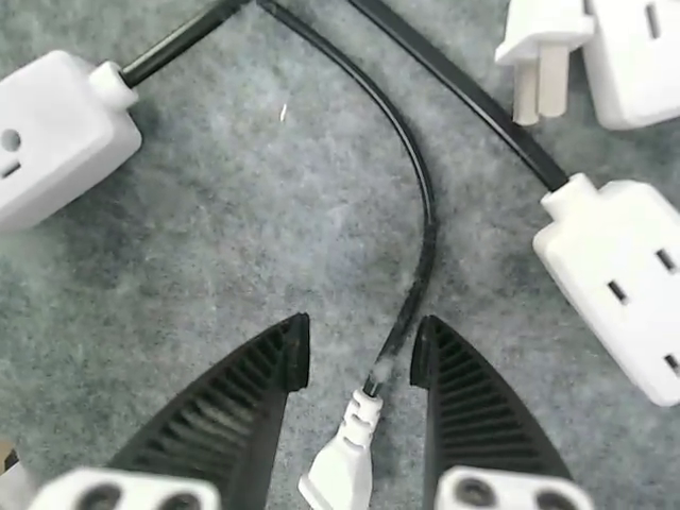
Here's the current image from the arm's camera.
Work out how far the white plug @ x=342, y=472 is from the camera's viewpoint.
14.2 cm or so.
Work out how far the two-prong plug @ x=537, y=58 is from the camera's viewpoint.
10.7 cm or so.
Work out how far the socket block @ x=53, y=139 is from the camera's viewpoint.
12.1 cm or so.
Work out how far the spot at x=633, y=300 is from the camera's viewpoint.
11.0 cm or so.
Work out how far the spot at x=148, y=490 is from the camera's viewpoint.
7.2 cm or so.
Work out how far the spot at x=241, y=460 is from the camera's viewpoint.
8.1 cm or so.
